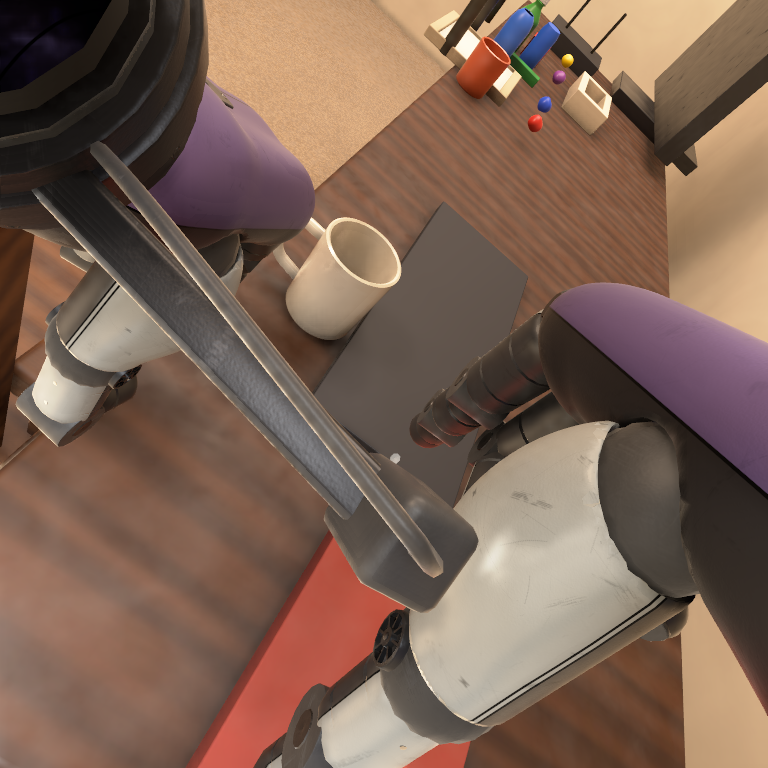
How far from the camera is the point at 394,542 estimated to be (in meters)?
0.090

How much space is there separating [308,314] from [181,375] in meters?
0.128

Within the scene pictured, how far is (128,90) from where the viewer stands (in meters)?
0.112

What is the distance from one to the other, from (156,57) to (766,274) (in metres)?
1.723

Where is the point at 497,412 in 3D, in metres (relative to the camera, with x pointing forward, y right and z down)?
(0.268, 0.055, 0.014)

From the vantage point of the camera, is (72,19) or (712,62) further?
(712,62)

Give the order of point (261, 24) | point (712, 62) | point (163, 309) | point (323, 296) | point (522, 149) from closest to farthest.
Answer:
point (163, 309), point (323, 296), point (522, 149), point (712, 62), point (261, 24)

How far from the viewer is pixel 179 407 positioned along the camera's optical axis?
415 mm

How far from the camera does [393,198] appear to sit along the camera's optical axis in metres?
0.722

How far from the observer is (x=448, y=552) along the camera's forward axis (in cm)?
9.4

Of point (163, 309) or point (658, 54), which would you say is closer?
point (163, 309)

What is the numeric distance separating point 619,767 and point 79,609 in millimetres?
454

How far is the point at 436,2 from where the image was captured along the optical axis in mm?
3014

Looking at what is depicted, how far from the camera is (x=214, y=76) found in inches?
77.67

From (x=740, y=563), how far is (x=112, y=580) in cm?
34.3

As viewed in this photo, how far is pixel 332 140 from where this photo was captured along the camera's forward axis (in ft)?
7.192

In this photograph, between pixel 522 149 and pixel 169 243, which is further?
pixel 522 149

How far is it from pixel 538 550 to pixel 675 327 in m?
0.067

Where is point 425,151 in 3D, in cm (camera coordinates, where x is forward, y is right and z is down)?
(83.6, 6.2, -35.0)

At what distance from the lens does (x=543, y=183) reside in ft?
3.396

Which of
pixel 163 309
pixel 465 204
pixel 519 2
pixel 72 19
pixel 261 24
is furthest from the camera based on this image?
pixel 519 2

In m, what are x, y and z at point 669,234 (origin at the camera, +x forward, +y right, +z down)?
(2.105, 1.082, -0.567)

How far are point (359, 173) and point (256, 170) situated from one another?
21.51 inches
